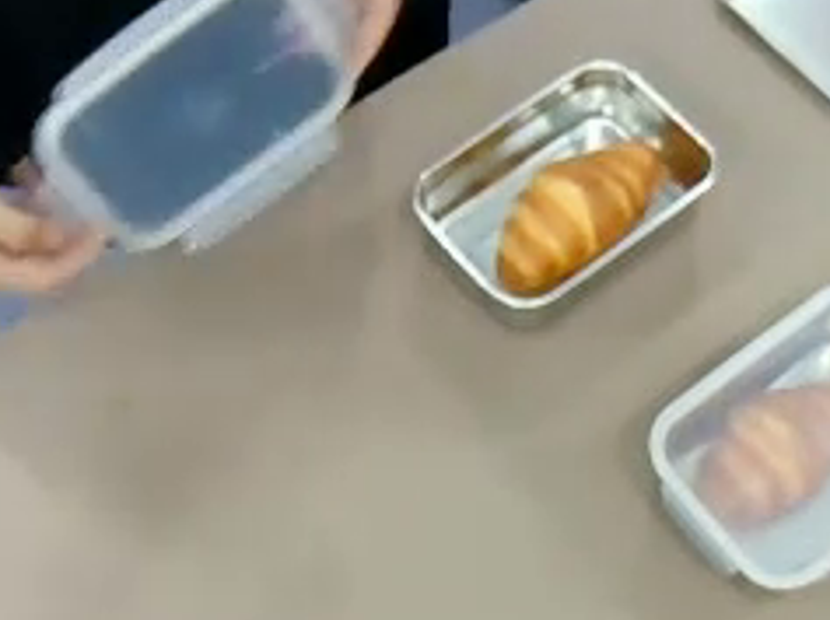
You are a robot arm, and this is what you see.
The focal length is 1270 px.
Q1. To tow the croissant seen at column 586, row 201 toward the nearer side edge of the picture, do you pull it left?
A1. no

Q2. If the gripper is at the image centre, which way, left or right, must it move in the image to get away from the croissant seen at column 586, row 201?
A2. left

